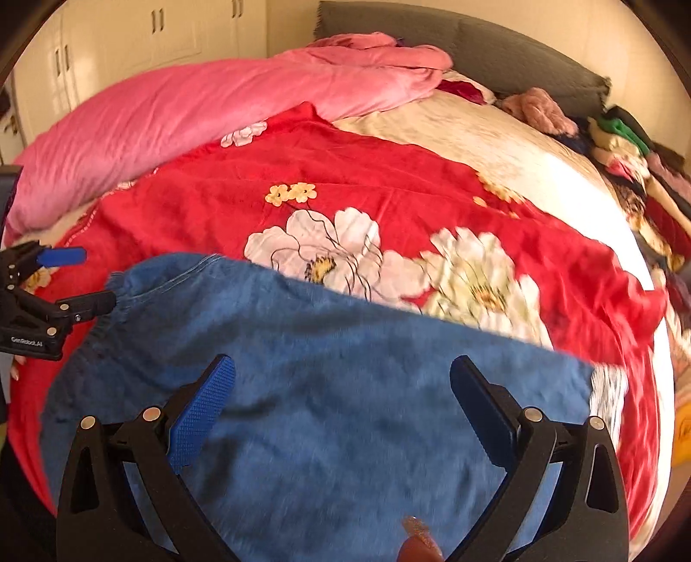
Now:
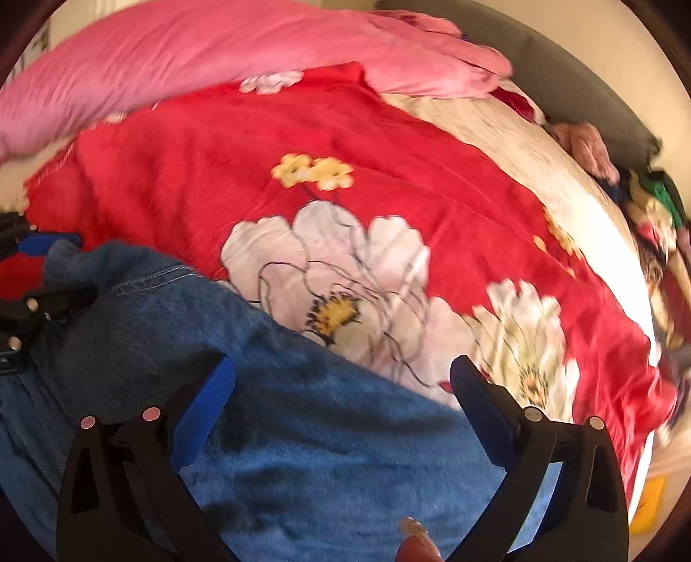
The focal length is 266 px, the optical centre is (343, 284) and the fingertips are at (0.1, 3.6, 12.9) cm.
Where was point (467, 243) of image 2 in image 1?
[405, 212]
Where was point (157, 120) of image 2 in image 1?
[170, 180]
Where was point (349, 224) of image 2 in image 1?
[320, 219]
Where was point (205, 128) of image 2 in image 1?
[209, 180]
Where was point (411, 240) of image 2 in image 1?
[364, 219]
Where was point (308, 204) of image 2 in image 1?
[292, 213]
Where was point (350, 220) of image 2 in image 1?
[320, 217]
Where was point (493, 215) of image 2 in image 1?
[432, 191]
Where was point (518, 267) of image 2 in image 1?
[451, 219]
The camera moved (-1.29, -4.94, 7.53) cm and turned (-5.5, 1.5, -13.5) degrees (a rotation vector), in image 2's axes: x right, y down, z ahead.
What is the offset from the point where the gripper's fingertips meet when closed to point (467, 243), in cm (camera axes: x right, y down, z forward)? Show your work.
Same point in image 1: (405, 212)
Lens distortion: too large to triangulate
Estimated depth ≈ 16.6 cm
Right of the camera ≈ 8.5 cm
Down from the camera ≈ -2.8 cm
From the fingertips = (right, down, depth) - fingertips = (8.5, -2.8, 16.6) - (0.1, 3.6, 12.9) = (8.4, -6.4, 3.7) cm
If I closed now, would that point be between the fingertips? no
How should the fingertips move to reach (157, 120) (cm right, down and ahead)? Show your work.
Same point in image 1: (170, 180)
Lens distortion: too large to triangulate
Estimated depth ≈ 16.8 cm
Right of the camera ≈ -17.5 cm
Down from the camera ≈ -15.4 cm
From the fingertips = (right, down, depth) - fingertips = (-17.5, -15.4, 16.8) - (0.1, 3.6, 12.9) = (-17.6, -19.0, 3.9) cm
If I closed now, would that point be between the fingertips? no
